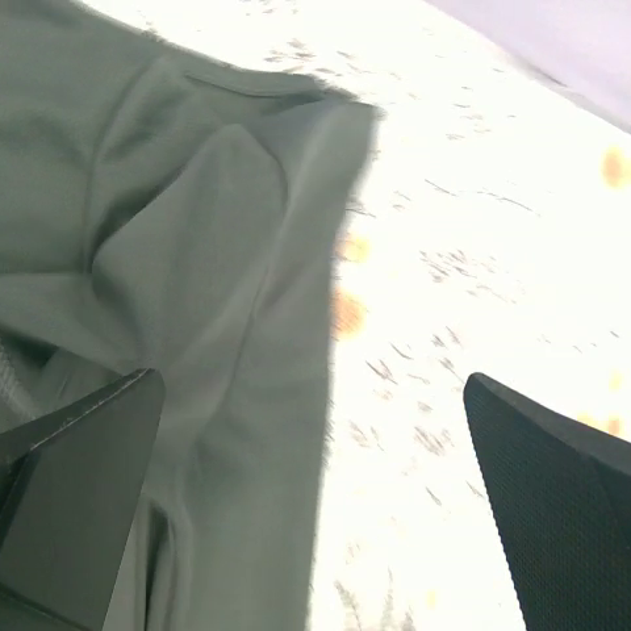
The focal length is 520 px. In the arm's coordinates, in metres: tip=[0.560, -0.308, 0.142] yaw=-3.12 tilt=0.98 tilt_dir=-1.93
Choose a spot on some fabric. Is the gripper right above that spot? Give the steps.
Fabric: at (128, 197)
Where the gripper would land: (194, 357)
Error right in the image ≈ -0.032 m
Error up in the image ≈ 0.074 m
Image right, in the arm's axes = (cos(yaw), sin(yaw)) = (cos(-3.12), sin(-3.12)) = (-1.000, -0.022)
Image up, in the arm's axes = (-sin(yaw), cos(yaw)) = (0.022, -1.000)
Move = error right × image right + error up × image up = -0.032 × (-1.000, -0.022) + 0.074 × (0.022, -1.000) = (0.034, -0.073) m
New position = tip + move = (0.560, -0.308) + (0.034, -0.073) = (0.594, -0.381) m
Distance to move = √(0.034² + (-0.073)²) = 0.081 m
Lined up (within 0.02 m)? 0.081 ≥ 0.02, so no
